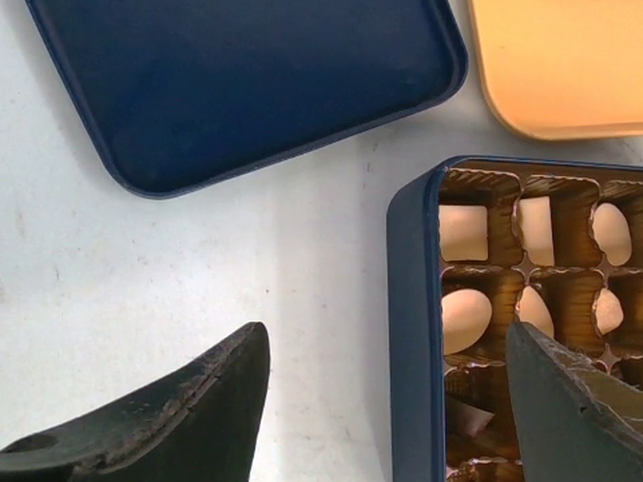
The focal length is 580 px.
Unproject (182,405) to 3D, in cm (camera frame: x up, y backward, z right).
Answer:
(-2.6, -9.4, -2.2)

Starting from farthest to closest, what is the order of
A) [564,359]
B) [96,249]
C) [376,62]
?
[376,62] > [96,249] > [564,359]

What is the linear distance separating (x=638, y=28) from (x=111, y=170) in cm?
30.9

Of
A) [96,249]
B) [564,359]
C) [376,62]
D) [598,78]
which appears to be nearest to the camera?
[564,359]

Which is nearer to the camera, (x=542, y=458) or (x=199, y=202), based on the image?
(x=542, y=458)

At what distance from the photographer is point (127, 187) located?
264mm

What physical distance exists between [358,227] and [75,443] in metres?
0.219

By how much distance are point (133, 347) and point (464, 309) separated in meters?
0.151

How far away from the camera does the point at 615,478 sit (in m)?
0.071

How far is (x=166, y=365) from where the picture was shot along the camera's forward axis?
26.3 centimetres

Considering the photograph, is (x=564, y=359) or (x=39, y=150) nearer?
(x=564, y=359)

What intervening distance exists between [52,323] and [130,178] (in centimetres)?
7.0

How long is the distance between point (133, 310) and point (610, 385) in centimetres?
21.6

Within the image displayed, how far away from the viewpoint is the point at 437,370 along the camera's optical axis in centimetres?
23.1

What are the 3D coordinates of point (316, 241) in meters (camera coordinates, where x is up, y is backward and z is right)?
(0.000, -0.283, -0.002)

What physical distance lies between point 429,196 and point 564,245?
9.3 cm

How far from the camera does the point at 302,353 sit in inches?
10.82

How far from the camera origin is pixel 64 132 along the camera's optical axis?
0.877 feet

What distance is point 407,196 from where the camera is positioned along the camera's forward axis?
0.264 metres

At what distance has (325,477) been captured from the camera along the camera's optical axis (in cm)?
27.0

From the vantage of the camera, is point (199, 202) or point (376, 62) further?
point (376, 62)

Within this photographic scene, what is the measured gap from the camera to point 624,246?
291 millimetres

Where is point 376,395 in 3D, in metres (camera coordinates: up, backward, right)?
(-0.076, -0.279, 0.027)
